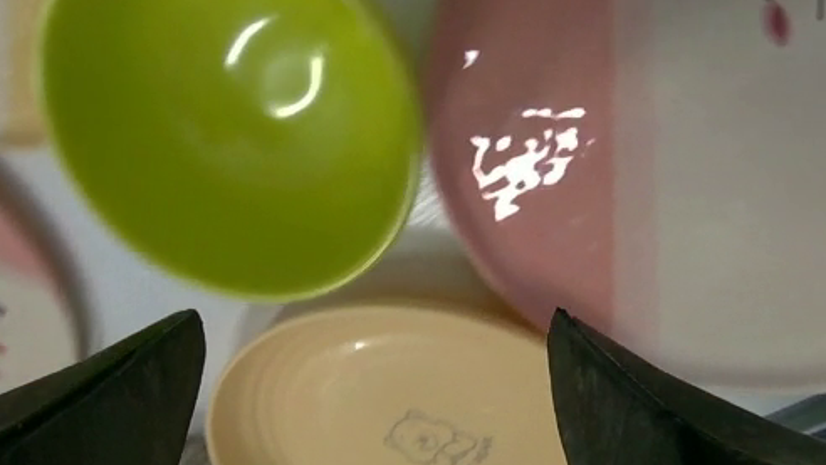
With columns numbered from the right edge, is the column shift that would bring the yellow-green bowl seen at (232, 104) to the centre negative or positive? negative
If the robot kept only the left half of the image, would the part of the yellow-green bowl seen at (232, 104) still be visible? yes
